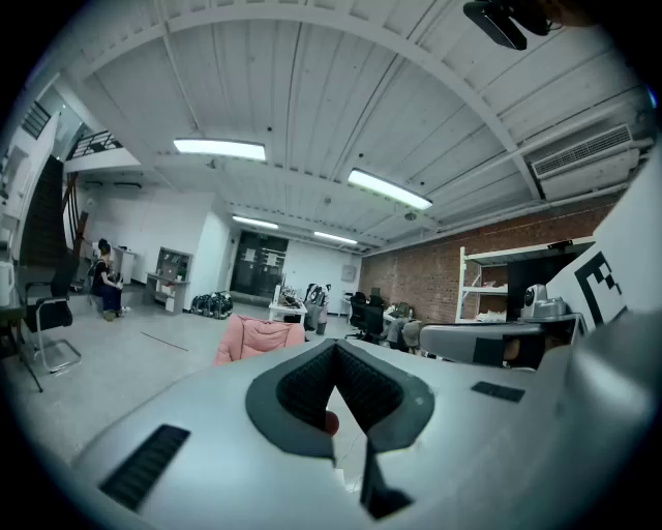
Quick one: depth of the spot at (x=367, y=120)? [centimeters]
118.9 centimeters
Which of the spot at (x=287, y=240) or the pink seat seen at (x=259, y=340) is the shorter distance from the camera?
the pink seat seen at (x=259, y=340)
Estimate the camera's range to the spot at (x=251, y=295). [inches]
190.1 inches
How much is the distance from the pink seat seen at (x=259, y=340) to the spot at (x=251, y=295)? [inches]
171.0 inches
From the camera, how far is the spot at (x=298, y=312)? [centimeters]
227.7 centimeters
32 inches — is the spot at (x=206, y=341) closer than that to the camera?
no
